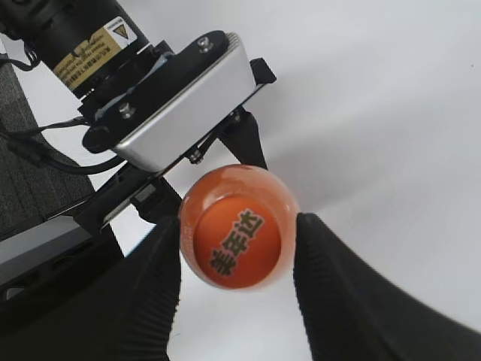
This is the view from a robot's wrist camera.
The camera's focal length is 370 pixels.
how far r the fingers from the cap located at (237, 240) About 0.005 meters from the cap located at (237, 240).
